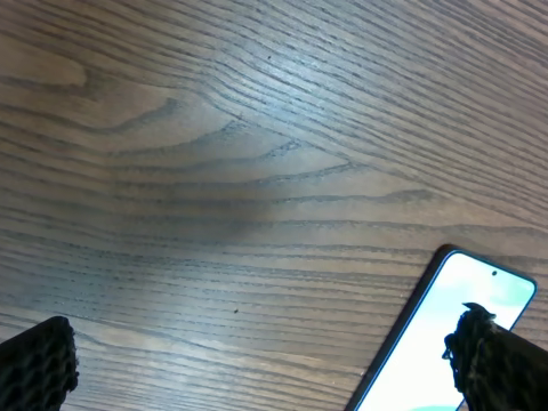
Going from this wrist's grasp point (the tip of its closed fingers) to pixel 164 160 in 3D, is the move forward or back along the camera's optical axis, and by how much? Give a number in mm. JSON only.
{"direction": "forward", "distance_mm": 82}

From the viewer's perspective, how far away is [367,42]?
18.2 cm

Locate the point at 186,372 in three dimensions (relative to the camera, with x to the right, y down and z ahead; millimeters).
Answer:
(-51, 98, 213)

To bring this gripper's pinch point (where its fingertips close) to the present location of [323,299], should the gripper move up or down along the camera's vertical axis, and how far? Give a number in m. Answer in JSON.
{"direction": "down", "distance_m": 0.021}

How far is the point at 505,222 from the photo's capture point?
232mm

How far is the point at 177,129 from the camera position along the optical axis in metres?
0.17

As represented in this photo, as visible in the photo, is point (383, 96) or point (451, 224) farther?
point (451, 224)

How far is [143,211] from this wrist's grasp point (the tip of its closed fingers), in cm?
10.9

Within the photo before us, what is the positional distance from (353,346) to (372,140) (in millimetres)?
128

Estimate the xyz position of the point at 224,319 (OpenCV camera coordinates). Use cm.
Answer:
(-2.8, 6.4, 20.9)

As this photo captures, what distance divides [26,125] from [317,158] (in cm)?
13.8

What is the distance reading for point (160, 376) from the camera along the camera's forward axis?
210mm

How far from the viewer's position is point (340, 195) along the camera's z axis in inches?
7.96

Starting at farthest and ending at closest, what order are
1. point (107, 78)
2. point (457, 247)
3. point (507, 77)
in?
1. point (457, 247)
2. point (507, 77)
3. point (107, 78)

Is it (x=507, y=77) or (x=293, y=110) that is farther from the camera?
(x=507, y=77)

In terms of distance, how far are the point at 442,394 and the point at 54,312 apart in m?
0.25

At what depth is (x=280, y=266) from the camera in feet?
0.68

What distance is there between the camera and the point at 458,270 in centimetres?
22.5

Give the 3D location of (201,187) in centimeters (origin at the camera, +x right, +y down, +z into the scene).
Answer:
(-3.7, -0.9, 18.4)

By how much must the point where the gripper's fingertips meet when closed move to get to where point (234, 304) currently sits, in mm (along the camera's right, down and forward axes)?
(-16, 21, 112)

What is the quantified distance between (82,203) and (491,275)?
23.6 cm

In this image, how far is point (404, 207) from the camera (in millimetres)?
213

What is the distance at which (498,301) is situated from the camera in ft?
0.78

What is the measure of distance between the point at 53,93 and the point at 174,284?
109 millimetres

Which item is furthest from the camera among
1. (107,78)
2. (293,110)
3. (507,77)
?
(507,77)

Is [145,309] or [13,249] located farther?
[145,309]
